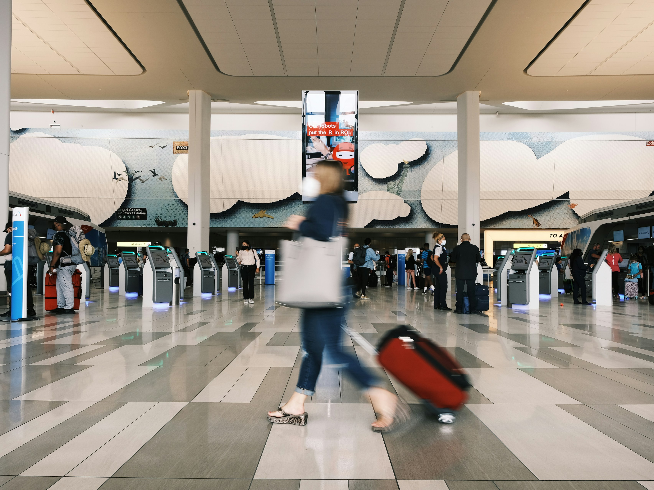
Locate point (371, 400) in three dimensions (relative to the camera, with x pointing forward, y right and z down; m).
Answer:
(3.02, 0.29, 1.02)

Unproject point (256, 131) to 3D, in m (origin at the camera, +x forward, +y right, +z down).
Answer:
(25.24, -3.88, -6.21)

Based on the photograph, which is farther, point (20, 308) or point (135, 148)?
point (135, 148)

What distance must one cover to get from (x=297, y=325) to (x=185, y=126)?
2138cm

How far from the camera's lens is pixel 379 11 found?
1164 cm

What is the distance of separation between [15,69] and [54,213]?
5.00 metres

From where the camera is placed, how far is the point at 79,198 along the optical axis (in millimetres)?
25536

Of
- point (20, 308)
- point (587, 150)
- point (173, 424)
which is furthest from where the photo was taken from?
point (587, 150)

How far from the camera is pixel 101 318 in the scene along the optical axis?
297 inches

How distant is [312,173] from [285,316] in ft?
18.3

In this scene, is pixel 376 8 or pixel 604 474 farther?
pixel 376 8

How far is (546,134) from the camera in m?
24.7

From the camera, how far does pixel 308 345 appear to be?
253 centimetres

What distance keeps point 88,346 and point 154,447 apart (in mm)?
3224

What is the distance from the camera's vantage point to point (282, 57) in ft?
47.5

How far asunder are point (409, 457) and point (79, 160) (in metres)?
27.5

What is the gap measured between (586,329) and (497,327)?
1154mm

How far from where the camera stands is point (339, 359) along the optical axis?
8.03 feet

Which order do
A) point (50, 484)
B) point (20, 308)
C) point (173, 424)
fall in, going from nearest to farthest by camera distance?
point (50, 484) < point (173, 424) < point (20, 308)

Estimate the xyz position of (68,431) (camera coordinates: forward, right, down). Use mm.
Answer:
(2441, -1361, 984)

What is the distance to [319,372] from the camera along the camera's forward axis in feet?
8.72

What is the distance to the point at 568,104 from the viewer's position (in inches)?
953

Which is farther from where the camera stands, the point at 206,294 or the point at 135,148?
the point at 135,148
